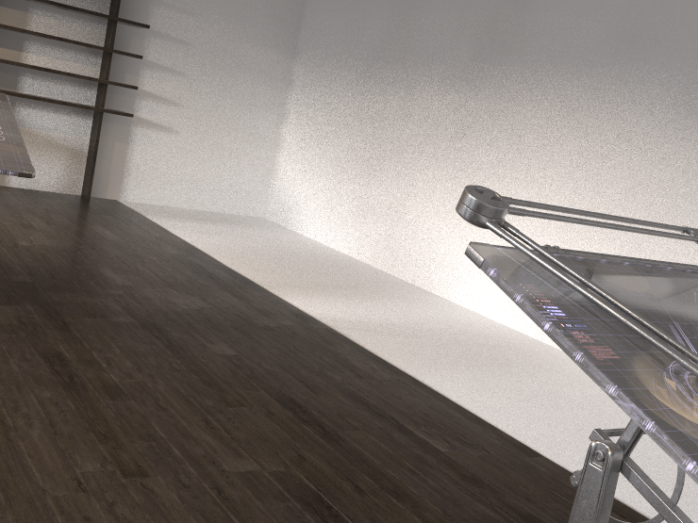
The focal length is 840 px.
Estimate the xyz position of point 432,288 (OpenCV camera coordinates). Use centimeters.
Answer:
(64, 21, 637)

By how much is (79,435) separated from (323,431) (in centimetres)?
86

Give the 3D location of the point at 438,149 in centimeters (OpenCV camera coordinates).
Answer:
(69, -87, 644)

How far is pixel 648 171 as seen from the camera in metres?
4.78

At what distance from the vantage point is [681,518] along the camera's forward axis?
1.58 m

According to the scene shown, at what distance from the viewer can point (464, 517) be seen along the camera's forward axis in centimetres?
259

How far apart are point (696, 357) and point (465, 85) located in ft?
15.7

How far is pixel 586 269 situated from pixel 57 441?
1666 mm

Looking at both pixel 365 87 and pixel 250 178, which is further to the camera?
pixel 250 178

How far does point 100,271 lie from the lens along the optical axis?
4920 mm

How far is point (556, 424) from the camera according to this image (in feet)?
12.2

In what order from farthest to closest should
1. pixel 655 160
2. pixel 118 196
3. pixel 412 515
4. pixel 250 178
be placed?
pixel 250 178, pixel 118 196, pixel 655 160, pixel 412 515

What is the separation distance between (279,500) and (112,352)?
4.41 ft

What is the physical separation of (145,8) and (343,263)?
3.02m

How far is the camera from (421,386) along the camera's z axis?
3870 millimetres

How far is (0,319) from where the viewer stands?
12.1 feet

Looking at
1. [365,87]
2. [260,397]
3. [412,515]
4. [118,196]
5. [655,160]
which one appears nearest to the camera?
[412,515]

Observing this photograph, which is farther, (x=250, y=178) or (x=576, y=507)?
(x=250, y=178)

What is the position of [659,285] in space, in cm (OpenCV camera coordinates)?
(79, 6, 209)

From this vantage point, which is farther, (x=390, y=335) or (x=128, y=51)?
(x=128, y=51)

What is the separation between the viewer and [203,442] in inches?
110

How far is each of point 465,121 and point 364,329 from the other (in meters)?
2.15

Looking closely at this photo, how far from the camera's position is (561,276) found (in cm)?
182
